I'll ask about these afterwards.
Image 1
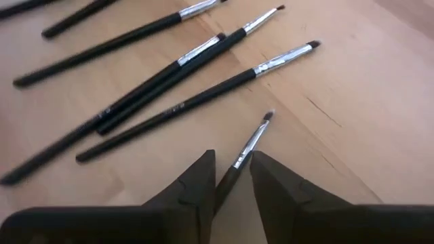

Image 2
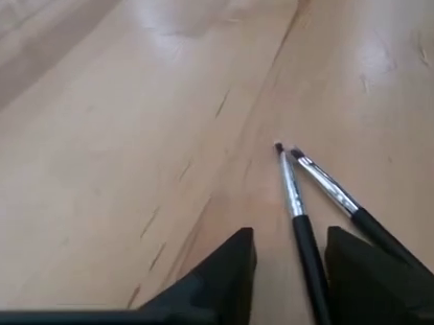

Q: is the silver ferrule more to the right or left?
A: Right.
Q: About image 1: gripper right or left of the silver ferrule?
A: Left.
